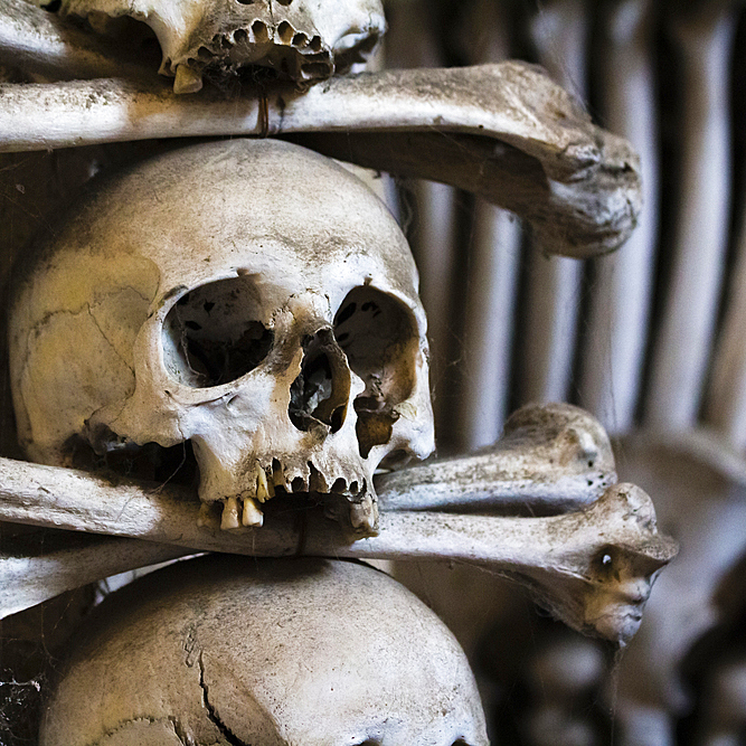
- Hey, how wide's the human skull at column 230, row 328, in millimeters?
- 135 mm
